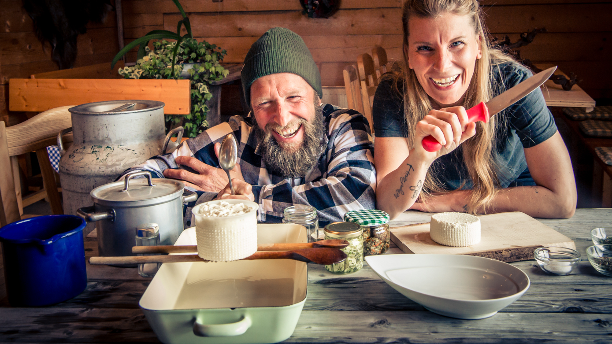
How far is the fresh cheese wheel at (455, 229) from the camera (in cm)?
109.0
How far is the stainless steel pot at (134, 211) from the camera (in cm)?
101.6
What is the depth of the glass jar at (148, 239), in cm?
101.3
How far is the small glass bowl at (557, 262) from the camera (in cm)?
101.3
